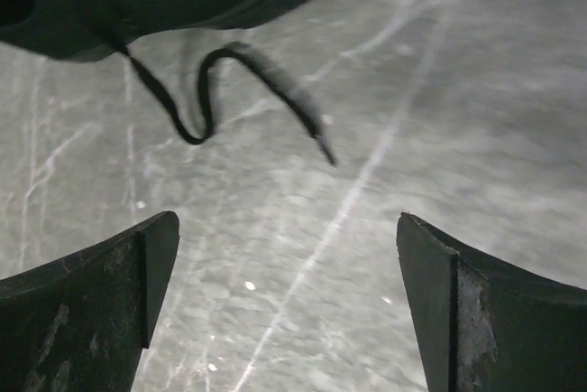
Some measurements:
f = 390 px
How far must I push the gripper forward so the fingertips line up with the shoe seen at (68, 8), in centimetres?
12.0 cm
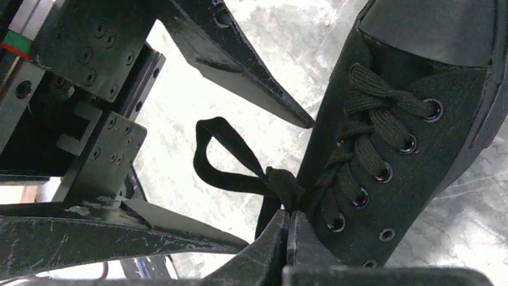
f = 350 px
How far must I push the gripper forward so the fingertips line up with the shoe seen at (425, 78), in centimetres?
4.1 cm
